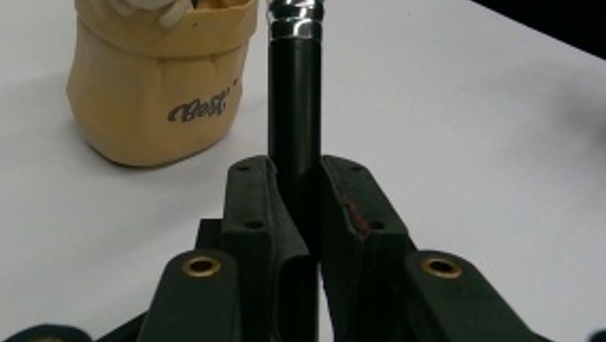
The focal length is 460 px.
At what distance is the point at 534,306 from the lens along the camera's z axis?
215mm

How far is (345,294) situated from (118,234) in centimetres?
13.2

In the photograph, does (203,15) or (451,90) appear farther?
(451,90)

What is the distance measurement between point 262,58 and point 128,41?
0.522ft

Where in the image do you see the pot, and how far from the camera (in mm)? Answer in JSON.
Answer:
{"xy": [154, 79], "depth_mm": 180}

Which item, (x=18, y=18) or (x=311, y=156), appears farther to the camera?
(x=18, y=18)

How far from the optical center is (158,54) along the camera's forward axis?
174 mm

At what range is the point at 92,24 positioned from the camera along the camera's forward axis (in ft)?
0.568

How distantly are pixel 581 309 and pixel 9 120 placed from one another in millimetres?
283

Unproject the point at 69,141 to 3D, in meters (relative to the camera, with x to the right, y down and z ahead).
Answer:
(-0.114, -0.015, 0.212)

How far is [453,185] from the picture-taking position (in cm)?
26.7

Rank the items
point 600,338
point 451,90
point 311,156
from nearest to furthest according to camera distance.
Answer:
point 600,338 → point 311,156 → point 451,90

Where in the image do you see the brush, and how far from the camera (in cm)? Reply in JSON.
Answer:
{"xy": [292, 56], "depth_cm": 8.9}

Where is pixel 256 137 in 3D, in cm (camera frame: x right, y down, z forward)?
(-2.6, -1.9, 25.2)

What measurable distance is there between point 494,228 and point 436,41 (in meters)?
0.229

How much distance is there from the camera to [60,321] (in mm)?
147

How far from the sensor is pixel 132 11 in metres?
0.162

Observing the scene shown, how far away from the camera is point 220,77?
0.663 feet

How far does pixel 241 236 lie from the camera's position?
6.9 centimetres
